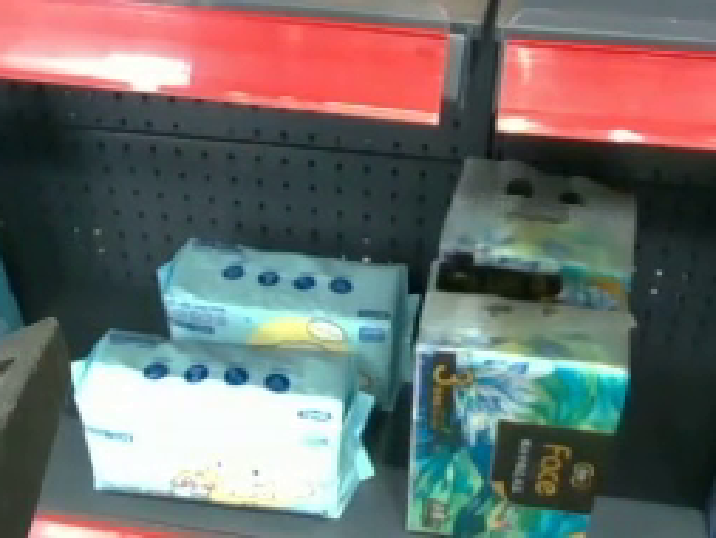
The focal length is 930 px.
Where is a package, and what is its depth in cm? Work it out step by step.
Position in the image: (224, 426)
Edges: (213, 502), (230, 347)
Size in pixels = √((230 - 213)² + (502 - 347)²) = 156 px
Real size ≈ 11.9 cm
Distance from the camera = focal length × real size / size in pixels = 930 × 11.9 / 156 = 70.9 cm
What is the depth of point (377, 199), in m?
0.84
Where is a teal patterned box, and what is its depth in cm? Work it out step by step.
Position in the image: (519, 361)
Edges: (414, 411), (611, 435)
Size in pixels = √((611 - 414)² + (435 - 411)²) = 198 px
Real size ≈ 12.9 cm
Distance from the camera = focal length × real size / size in pixels = 930 × 12.9 / 198 = 60.6 cm
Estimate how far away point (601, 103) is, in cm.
40.9
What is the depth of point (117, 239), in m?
0.92
